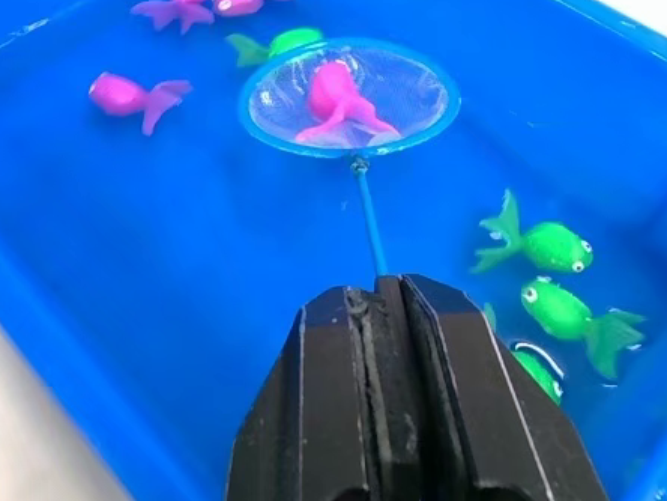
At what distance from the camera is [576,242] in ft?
0.639

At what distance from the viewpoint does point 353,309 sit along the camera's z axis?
0.261 feet

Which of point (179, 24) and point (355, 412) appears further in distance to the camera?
point (179, 24)

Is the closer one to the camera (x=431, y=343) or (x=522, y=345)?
(x=431, y=343)

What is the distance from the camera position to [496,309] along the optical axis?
195mm

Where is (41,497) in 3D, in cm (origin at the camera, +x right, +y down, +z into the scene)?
(-9.2, 7.8, 18.4)

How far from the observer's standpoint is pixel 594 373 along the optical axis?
0.596ft

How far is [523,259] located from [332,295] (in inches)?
5.38

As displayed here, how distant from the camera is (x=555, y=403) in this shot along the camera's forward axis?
64 mm

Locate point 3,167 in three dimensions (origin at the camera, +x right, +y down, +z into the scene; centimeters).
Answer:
(-12.6, -3.2, 22.6)

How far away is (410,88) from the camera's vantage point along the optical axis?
0.199 meters

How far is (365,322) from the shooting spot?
0.077 m

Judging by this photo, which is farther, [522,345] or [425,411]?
[522,345]

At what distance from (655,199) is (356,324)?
6.43 inches

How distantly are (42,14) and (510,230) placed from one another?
0.213m

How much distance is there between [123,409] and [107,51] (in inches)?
7.59

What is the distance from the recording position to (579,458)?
5.9 cm
